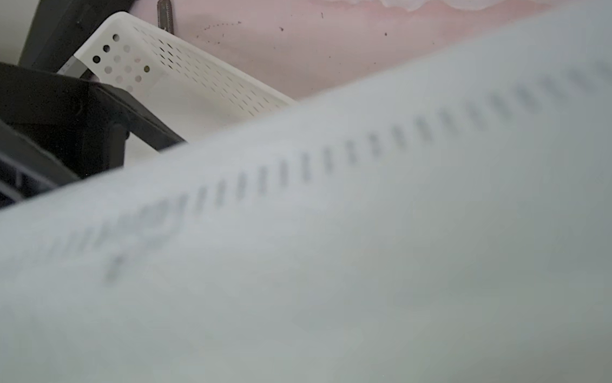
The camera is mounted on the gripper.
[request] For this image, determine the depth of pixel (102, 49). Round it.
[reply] 0.37 meters
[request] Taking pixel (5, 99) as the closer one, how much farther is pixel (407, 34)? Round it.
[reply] 0.22 meters
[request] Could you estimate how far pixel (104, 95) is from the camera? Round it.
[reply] 0.17 meters
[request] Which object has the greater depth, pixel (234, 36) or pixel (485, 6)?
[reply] pixel (234, 36)
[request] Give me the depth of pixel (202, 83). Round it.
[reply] 0.38 meters
